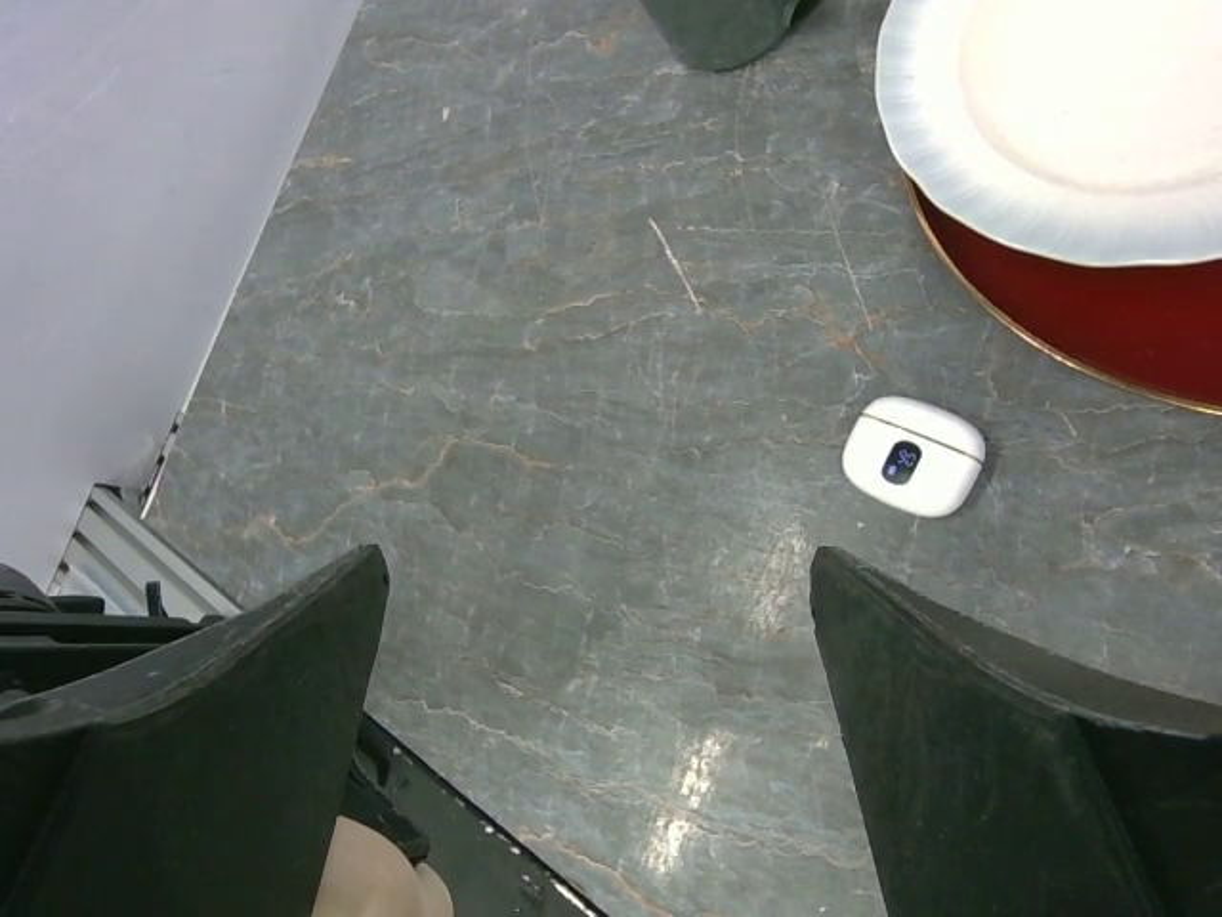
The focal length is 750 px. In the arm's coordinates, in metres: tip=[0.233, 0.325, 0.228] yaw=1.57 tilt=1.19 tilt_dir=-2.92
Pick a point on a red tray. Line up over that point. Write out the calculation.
Red tray: at (1138, 329)
Spot straight below the gripper: (836, 615)
Offset right in the image ~ 0.129 m
Offset up in the image ~ 0.106 m
Image right, in the arm's axes = (cos(yaw), sin(yaw)) = (cos(1.57), sin(1.57)) = (0.001, 1.000)
Image up, in the arm's axes = (-sin(yaw), cos(yaw)) = (-1.000, 0.001)
Move = offset right * image right + offset up * image up = 0.129 * (0.001, 1.000) + 0.106 * (-1.000, 0.001) = (-0.106, 0.129) m
Goal = tip + move = (0.233, 0.325) + (-0.106, 0.129) = (0.127, 0.454) m
Length of the move = sqrt((-0.106)**2 + 0.129**2) = 0.167 m
Lined up already (within 0.02 m)? 0.167 >= 0.02, so no
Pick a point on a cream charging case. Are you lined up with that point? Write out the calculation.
Cream charging case: at (913, 457)
Spot straight below the gripper: (836, 615)
Offset right in the image ~ 0.042 m
Offset up in the image ~ 0.061 m
Image right, in the arm's axes = (cos(yaw), sin(yaw)) = (cos(1.57), sin(1.57)) = (0.001, 1.000)
Image up, in the arm's axes = (-sin(yaw), cos(yaw)) = (-1.000, 0.001)
Move = offset right * image right + offset up * image up = 0.042 * (0.001, 1.000) + 0.061 * (-1.000, 0.001) = (-0.061, 0.042) m
Goal = tip + move = (0.233, 0.325) + (-0.061, 0.042) = (0.172, 0.367) m
Length of the move = sqrt((-0.061)**2 + 0.042**2) = 0.074 m
Lined up (within 0.02 m)? 0.074 >= 0.02, so no
